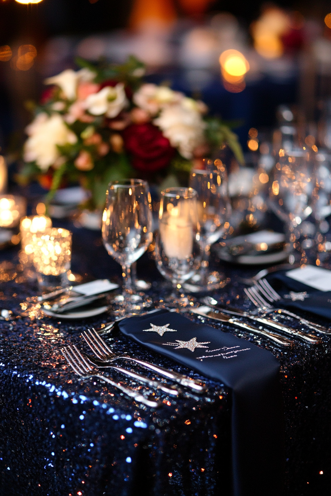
Estimate depth: the dinner fork at pixel column 112, row 355. Tell me briefly.
The camera is 98.8 centimetres from the dinner fork at pixel column 112, row 355.
Estimate depth: the wine glass at pixel column 127, row 228. Tell me briefly.
The camera is 113.9 centimetres from the wine glass at pixel column 127, row 228.
Estimate depth: the silver knife at pixel column 273, row 324. Tell me briefly.
The camera is 106.5 centimetres from the silver knife at pixel column 273, row 324.
Estimate depth: point column 187, row 209. Tell me briefly.
The camera is 111.6 centimetres from point column 187, row 209.
Estimate depth: the white plate at pixel column 253, row 257. Tell me briefly.
The camera is 134.0 centimetres from the white plate at pixel column 253, row 257.
Estimate depth: point column 55, row 389. Tell me briefly.
The camera is 94.1 centimetres from point column 55, row 389.
Give me the range from the camera to point column 33, row 401. Tell me briefly.
Somewhere near 96.3 centimetres.
For the log: distance between the white plate at pixel column 253, row 257 and the dinner fork at pixel column 112, row 355? Tell me briefly.
I get 43.5 centimetres.
